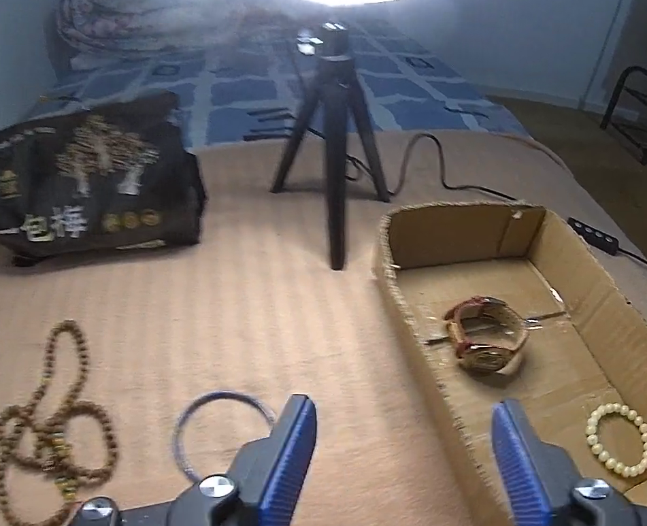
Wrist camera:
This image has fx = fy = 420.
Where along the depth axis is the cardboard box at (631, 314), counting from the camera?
25.2 cm.
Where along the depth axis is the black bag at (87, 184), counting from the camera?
32.5 cm.
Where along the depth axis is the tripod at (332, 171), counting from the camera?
34.4 cm.
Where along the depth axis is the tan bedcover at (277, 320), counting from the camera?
32.0 cm.
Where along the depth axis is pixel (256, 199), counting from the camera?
43.7 cm.
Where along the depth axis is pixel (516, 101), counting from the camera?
170.6 cm.
